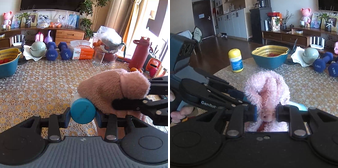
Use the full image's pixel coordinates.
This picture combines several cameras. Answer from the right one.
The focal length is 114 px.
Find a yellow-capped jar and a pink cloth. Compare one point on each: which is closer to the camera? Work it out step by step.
Yellow-capped jar: at (235, 60), depth ≈ 53.8 cm
Pink cloth: at (268, 90), depth ≈ 11.3 cm
Comparison: 11.3 < 53.8
Closer: pink cloth
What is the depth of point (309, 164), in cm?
3.4
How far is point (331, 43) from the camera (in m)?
1.77
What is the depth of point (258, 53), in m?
0.64
